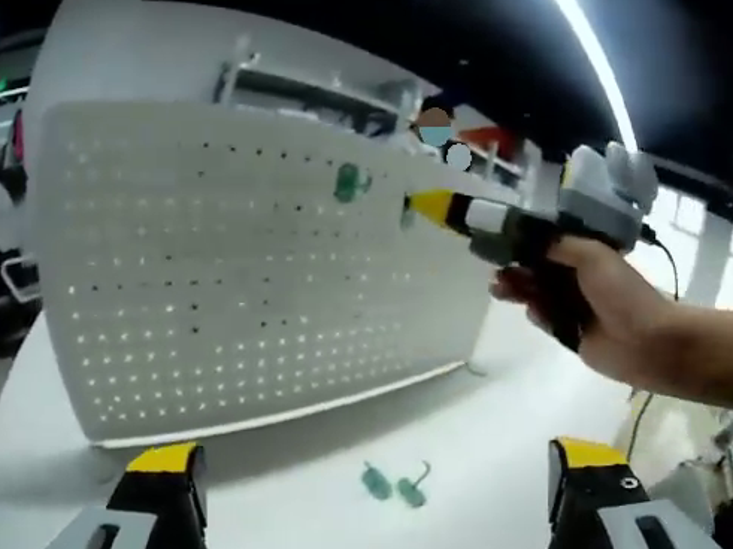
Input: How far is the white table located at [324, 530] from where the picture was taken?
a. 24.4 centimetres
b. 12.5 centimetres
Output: a
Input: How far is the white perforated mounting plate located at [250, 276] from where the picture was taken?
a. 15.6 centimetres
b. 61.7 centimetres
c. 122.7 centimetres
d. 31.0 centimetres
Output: d
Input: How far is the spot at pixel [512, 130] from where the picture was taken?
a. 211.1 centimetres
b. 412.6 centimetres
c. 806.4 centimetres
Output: b
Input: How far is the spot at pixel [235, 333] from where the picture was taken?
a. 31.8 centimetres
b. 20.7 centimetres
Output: a
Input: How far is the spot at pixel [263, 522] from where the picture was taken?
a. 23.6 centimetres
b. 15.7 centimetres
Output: a
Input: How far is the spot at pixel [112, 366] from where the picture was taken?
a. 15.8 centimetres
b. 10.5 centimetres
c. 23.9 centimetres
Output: c
